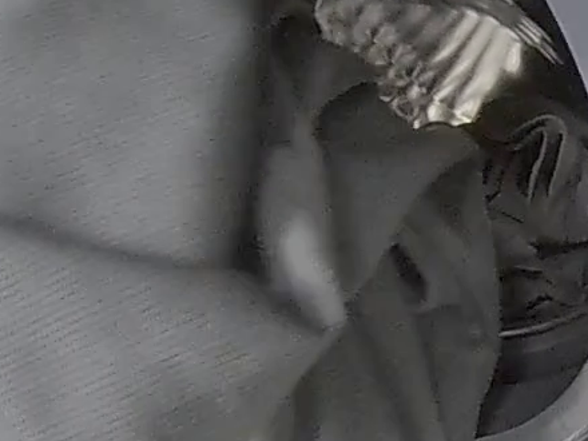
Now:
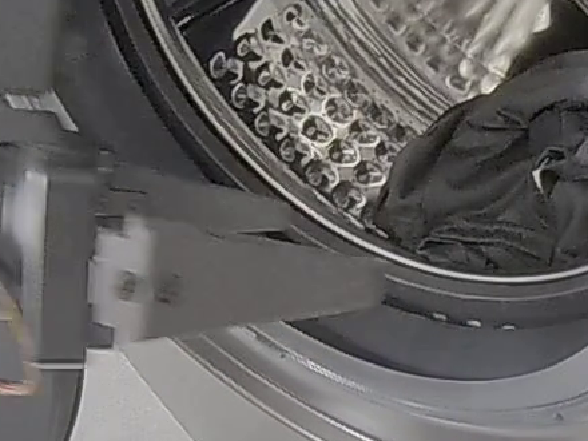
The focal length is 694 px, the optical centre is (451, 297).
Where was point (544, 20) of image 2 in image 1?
[512, 64]
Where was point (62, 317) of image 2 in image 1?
moved
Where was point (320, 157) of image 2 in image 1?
hidden
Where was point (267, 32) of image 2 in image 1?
hidden
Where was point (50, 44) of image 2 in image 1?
moved
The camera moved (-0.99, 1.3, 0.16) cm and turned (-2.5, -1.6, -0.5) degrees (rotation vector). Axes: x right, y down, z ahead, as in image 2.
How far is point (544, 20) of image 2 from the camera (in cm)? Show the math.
Match in image 1: (512, 64)
Lens distortion: too large to triangulate
Depth ≈ 47.5 cm
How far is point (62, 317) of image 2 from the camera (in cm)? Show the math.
Match in image 1: it moved, so can't triangulate
Depth ≈ 15.4 cm
